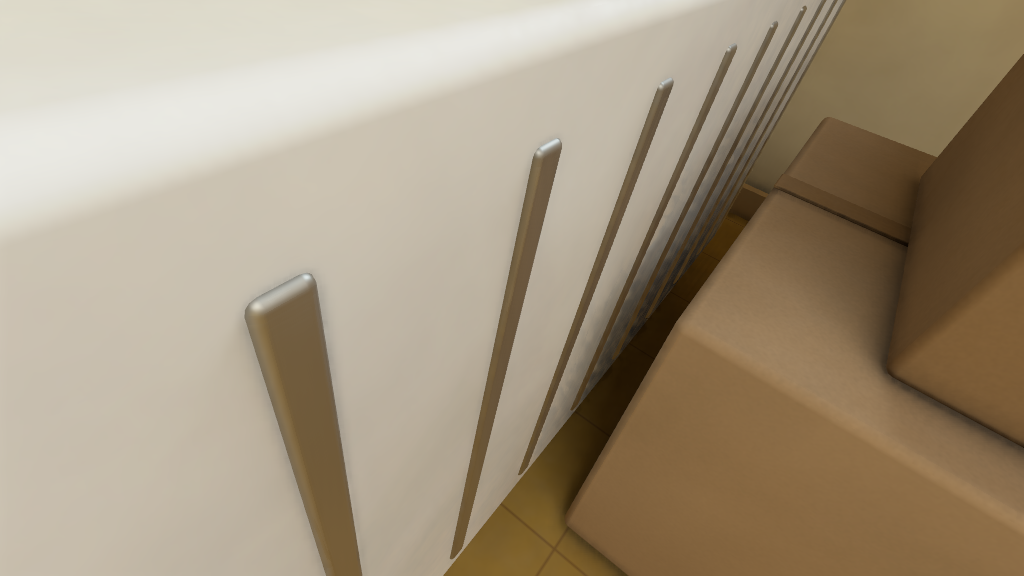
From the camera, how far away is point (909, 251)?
75.8 cm

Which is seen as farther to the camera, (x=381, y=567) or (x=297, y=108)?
(x=381, y=567)

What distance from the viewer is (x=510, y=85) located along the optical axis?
23.5 cm

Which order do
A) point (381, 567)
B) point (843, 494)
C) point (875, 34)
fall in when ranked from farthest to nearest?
point (875, 34) > point (843, 494) > point (381, 567)

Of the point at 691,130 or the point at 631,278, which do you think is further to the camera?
the point at 631,278

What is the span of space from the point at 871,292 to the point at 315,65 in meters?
0.781

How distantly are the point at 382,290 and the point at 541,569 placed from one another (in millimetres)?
892

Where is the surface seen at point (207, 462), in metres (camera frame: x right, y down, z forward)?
(-0.124, 0.071, 0.200)

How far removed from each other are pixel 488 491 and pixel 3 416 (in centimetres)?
67.5

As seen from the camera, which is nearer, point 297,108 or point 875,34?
point 297,108

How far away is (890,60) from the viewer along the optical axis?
5.070ft

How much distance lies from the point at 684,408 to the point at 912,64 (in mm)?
1580

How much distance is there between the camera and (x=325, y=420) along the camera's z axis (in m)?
0.247

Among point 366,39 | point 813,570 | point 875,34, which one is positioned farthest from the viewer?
point 875,34

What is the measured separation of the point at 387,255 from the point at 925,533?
0.645 m

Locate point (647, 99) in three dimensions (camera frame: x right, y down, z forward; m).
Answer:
(0.111, -0.154, 0.402)

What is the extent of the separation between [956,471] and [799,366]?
0.539ft

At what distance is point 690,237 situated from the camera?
1132 mm

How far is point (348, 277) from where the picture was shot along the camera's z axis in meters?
0.211

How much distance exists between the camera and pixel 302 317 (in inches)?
7.61

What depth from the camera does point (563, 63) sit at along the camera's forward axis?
0.264 metres

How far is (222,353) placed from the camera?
0.578 ft

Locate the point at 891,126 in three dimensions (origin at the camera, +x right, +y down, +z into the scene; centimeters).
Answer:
(125.1, -53.2, 162.3)
